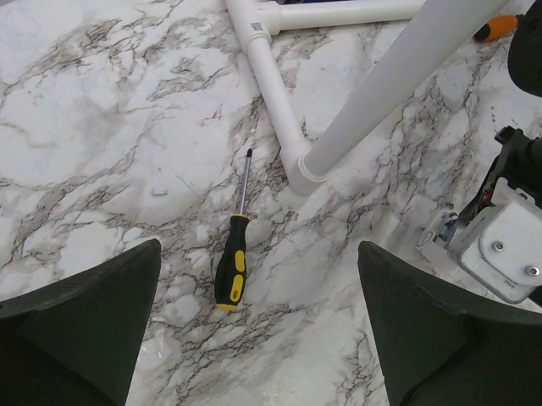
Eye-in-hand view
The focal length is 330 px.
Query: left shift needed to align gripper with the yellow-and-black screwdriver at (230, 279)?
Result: Yes
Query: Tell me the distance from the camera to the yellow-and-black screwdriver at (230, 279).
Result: The depth is 0.280 m.
